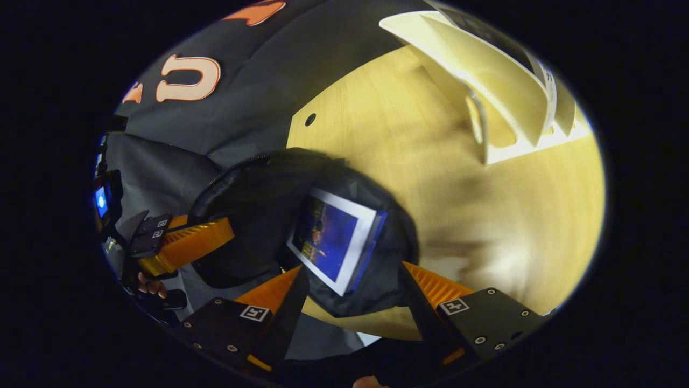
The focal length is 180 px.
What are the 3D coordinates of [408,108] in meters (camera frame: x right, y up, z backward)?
(0.120, 0.196, -0.271)

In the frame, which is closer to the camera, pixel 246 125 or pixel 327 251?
pixel 327 251

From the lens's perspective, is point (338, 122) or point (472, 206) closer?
point (472, 206)

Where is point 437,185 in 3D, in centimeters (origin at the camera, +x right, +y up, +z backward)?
(13.0, 2.1, -21.9)

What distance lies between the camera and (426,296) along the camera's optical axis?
3.38 inches

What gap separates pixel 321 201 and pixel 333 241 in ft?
0.279

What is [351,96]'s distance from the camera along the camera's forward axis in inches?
15.75

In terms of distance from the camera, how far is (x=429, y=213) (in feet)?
0.723

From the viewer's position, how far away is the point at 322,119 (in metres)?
0.469

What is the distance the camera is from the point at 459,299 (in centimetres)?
6.7

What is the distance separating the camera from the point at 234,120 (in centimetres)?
53.8

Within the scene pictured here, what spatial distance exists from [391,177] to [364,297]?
0.224 metres

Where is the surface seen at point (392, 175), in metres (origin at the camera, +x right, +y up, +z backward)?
(0.077, 0.042, -0.276)

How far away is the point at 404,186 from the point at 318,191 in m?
0.156

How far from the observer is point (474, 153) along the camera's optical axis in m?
0.183

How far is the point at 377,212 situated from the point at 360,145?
18.0 centimetres

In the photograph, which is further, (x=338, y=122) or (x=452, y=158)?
(x=338, y=122)

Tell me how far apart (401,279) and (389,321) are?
163 mm

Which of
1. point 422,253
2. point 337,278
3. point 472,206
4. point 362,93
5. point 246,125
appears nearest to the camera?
point 472,206

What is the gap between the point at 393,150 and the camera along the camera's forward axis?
0.929 feet

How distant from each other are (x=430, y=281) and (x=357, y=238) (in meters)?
0.148

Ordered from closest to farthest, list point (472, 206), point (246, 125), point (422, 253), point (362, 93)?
point (472, 206)
point (422, 253)
point (362, 93)
point (246, 125)

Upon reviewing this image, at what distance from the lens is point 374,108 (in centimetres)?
33.2
